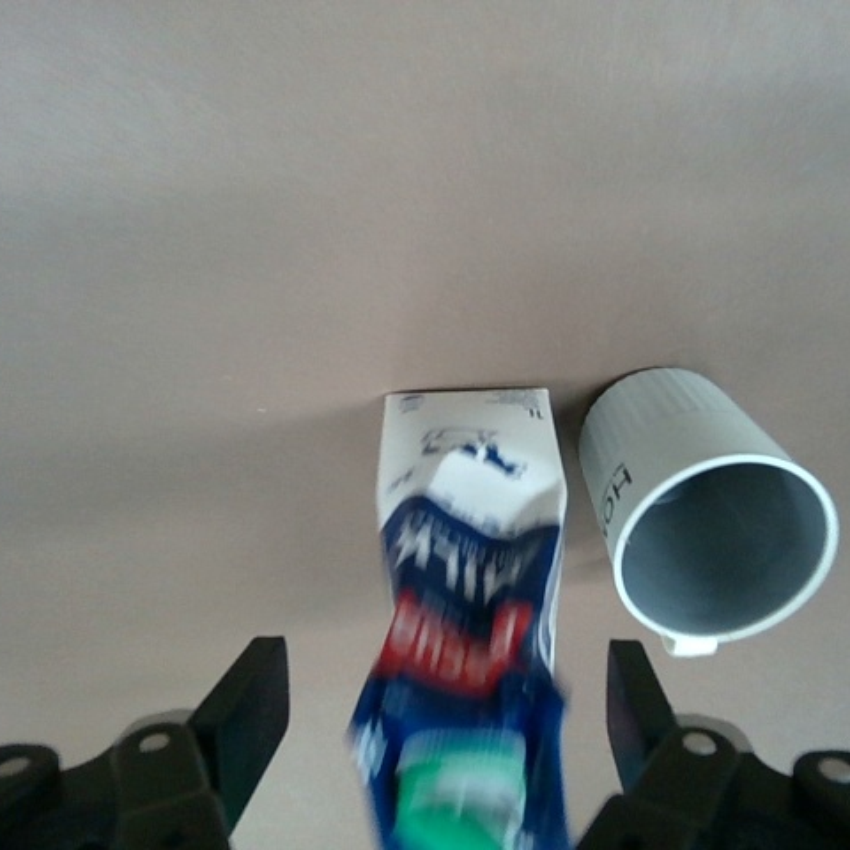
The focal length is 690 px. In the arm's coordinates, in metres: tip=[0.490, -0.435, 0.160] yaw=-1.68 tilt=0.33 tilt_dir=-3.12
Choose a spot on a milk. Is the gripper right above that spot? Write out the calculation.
Milk: at (463, 620)
Spot straight below the gripper: (445, 692)
Error right in the picture ≈ 0.005 m
Error up in the picture ≈ 0.011 m
Picture right, in the arm's axes = (cos(yaw), sin(yaw)) = (cos(-1.68), sin(-1.68)) = (-0.109, -0.994)
Picture up, in the arm's axes = (-sin(yaw), cos(yaw)) = (0.994, -0.109)
Move = error right * picture right + error up * picture up = 0.005 * (-0.109, -0.994) + 0.011 * (0.994, -0.109) = (0.010, -0.006) m
Goal = tip + move = (0.490, -0.435) + (0.010, -0.006) = (0.500, -0.441) m
Distance to move = sqrt(0.010^2 + (-0.006)^2) = 0.012 m
Lined up (within 0.02 m)? 0.012 < 0.02, so yes
